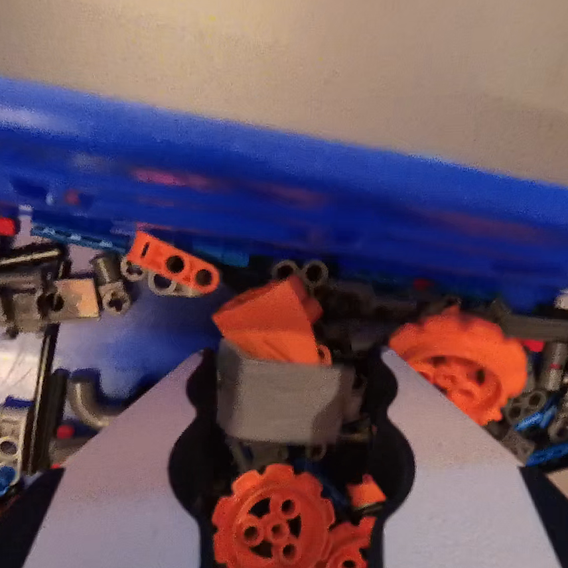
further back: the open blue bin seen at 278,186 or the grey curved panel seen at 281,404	the grey curved panel
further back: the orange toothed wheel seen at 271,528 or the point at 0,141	the orange toothed wheel seen at 271,528
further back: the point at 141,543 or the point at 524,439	the point at 524,439
